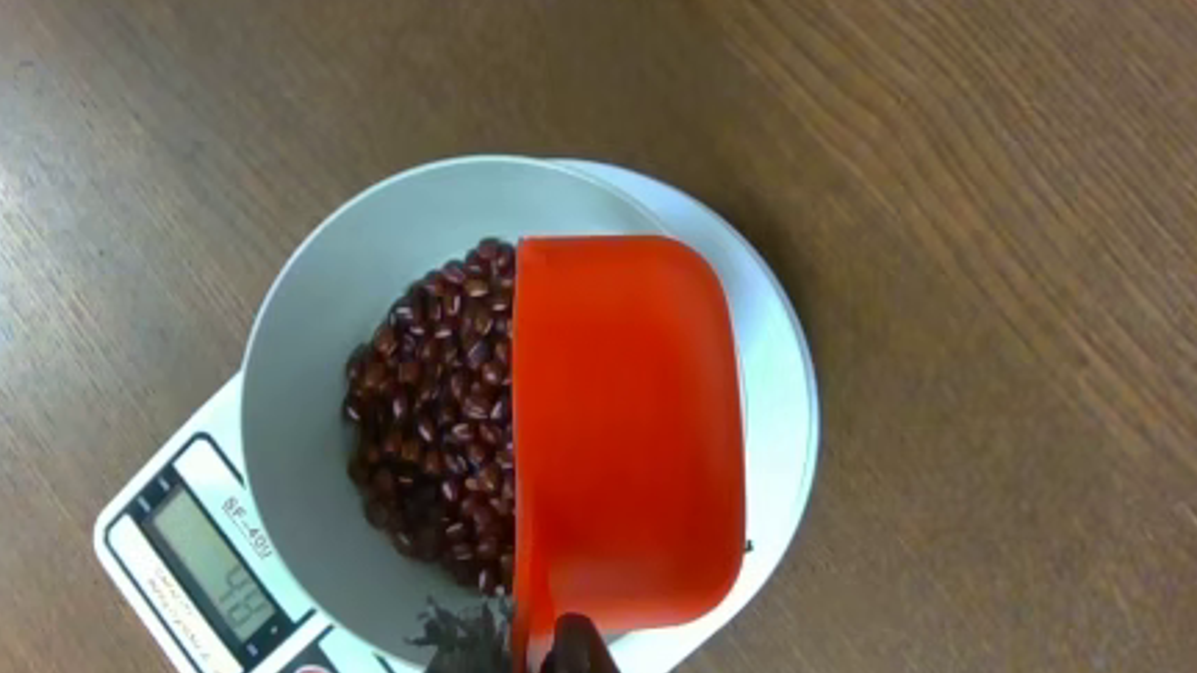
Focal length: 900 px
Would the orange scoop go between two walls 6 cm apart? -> Yes.
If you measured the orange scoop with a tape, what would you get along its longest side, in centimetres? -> 5.0
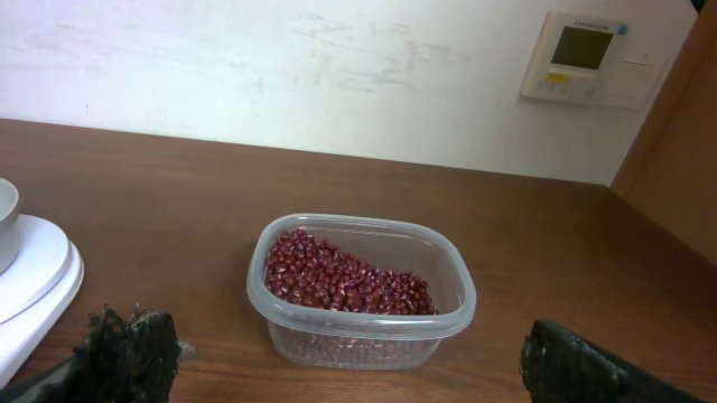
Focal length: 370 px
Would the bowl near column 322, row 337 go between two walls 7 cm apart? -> No.
